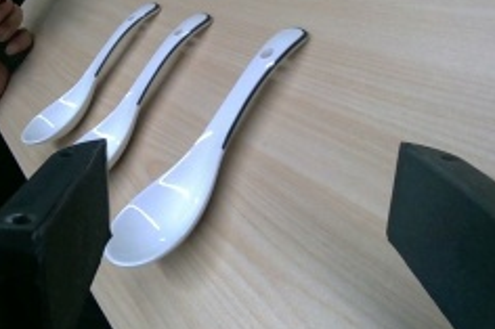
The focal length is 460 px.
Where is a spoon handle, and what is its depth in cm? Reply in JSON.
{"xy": [290, 36], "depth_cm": 21.2}
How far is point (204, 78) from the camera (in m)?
0.25
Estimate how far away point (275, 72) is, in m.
0.22
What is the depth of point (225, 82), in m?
0.24
